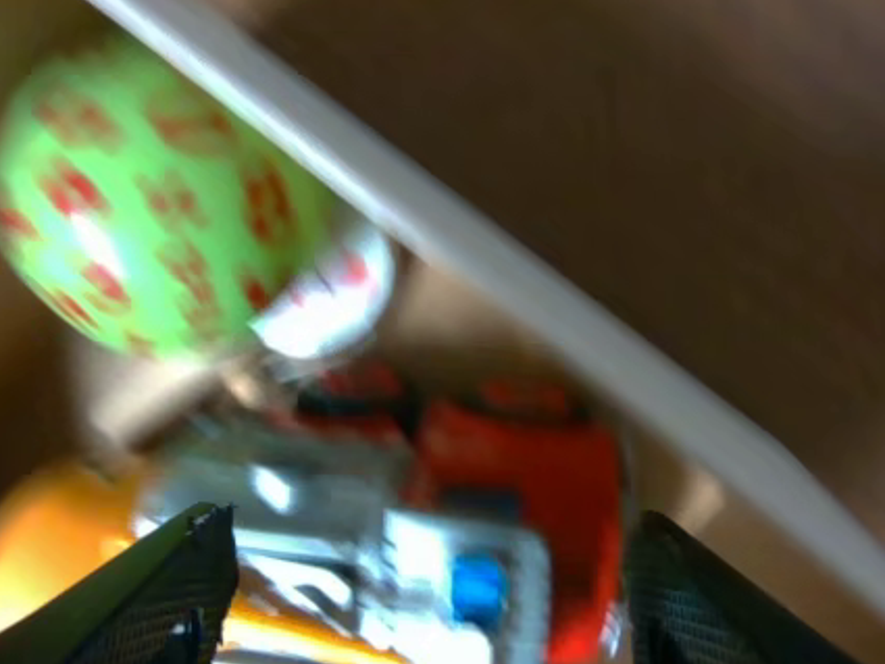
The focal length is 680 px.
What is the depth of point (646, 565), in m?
0.088
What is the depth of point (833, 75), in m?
0.165
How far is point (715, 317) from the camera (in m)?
0.178
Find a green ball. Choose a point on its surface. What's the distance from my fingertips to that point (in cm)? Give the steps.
Where the fingertips would meet: pixel (423, 561), depth ~ 9.5 cm
Green ball: pixel (161, 219), depth ~ 12.1 cm
Forward = object depth - fingertip depth = 12.1 - 9.5 = 2.6 cm
Right of the fingertips ~ -4.7 cm
Down from the fingertips ~ -5.2 cm
Distance = sqrt(forward**2 + right**2 + down**2) = sqrt(2.6**2 + (-4.7)**2 + (-5.2)**2) = 7.5 cm
